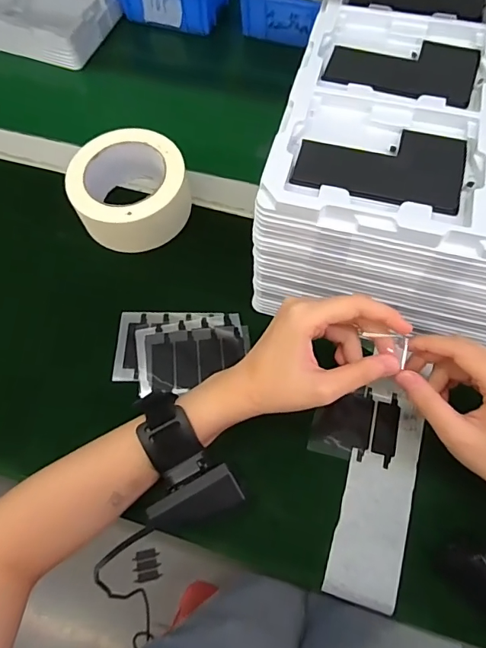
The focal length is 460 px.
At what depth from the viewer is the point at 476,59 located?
345 mm

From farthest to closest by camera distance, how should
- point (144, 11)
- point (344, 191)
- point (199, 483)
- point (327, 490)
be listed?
point (144, 11) > point (327, 490) > point (199, 483) > point (344, 191)

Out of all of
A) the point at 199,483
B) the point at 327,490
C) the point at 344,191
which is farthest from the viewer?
the point at 327,490

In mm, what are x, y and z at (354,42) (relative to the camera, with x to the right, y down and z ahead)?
(87, -221, 355)

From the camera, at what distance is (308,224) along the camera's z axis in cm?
28.9

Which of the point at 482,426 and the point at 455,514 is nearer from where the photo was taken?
the point at 482,426

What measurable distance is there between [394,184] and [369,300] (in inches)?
3.02

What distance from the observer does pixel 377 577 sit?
32.7 centimetres

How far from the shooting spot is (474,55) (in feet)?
1.138

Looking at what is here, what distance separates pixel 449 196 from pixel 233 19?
46.6cm

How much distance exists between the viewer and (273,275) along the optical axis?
0.359 metres

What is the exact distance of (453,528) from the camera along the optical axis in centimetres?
33.0

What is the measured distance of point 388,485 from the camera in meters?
0.353

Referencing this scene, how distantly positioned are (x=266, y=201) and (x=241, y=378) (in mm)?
117

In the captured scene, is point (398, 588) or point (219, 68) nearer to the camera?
point (398, 588)

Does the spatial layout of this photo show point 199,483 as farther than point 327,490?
No

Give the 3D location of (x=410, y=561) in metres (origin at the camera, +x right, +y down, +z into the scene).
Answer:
(0.120, 0.170, 0.330)

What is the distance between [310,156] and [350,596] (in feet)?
1.009

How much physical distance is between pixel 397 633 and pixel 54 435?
14.61 inches

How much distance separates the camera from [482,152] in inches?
11.63

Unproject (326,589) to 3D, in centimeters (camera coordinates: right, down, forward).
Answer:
(5.9, 18.9, 32.8)

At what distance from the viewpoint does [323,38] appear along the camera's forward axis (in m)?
0.350

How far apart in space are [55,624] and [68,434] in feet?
2.472
